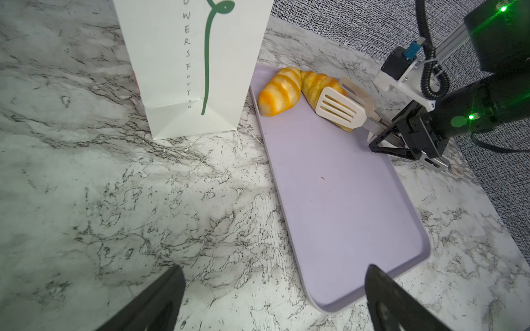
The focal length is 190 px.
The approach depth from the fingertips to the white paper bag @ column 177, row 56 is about 12.2 centimetres.
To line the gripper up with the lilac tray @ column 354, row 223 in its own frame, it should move 13.0 centimetres right and 11.4 centimetres down.
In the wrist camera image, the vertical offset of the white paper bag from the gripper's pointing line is 9.7 centimetres up.
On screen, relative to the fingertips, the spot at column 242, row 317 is lower.
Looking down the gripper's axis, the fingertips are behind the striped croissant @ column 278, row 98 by 25.5 centimetres.
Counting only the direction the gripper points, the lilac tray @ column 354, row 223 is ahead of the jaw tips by 16.1 centimetres.
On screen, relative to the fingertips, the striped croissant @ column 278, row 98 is higher.
